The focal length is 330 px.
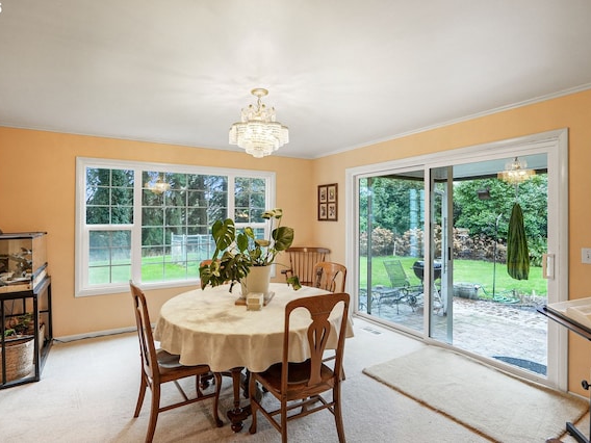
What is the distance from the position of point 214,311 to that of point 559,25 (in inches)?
103

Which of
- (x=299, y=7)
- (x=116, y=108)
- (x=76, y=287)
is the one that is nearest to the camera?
(x=299, y=7)

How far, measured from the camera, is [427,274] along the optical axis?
383 cm

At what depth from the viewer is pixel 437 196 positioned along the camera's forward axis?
12.5 feet

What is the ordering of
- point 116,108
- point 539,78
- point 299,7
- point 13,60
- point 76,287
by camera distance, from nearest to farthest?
point 299,7
point 13,60
point 539,78
point 116,108
point 76,287

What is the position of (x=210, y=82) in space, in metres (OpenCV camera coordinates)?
(-0.63, -1.03, 2.46)

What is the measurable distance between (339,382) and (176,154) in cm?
353

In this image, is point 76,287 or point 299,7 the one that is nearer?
point 299,7

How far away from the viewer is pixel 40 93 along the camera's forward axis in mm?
2620

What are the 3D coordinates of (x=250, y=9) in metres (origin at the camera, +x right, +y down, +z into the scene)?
(-0.22, -1.02, 1.60)

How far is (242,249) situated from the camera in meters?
2.46

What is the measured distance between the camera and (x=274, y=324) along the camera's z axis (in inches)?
81.5

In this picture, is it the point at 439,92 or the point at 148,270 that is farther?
the point at 148,270

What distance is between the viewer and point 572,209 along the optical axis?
8.79 ft

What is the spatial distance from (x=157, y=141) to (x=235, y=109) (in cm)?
169

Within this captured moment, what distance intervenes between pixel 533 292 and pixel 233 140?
2.96 meters

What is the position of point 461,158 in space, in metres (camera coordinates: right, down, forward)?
(1.70, -0.65, 3.47)

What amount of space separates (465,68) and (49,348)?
456cm

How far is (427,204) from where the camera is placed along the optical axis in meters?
3.88

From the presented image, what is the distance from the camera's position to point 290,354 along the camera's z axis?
1938 millimetres

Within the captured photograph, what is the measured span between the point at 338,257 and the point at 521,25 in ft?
11.8

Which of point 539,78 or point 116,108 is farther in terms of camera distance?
point 116,108

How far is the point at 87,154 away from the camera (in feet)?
12.6
